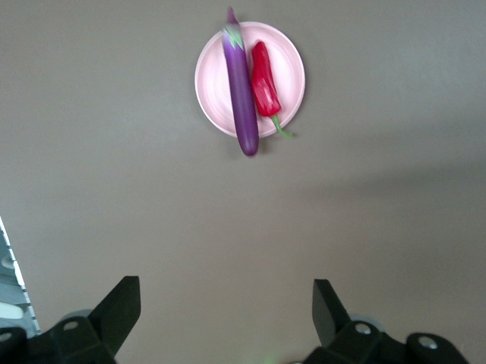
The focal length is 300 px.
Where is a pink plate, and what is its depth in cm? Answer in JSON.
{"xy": [290, 65], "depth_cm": 52.7}
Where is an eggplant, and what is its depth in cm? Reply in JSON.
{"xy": [241, 92], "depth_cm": 49.7}
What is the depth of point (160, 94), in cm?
57.8
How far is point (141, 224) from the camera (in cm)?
64.4
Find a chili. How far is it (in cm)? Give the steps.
Position in the image: (264, 79)
Endpoints: (252, 47), (277, 130)
Size in pixels = √((277 - 252)² + (130 - 47)²) = 87 px
Physical size ≈ 15.0 cm
Depth = focal length × physical size / size in pixels = 300 × 15.0 / 87 = 51.7 cm
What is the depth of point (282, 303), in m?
0.642
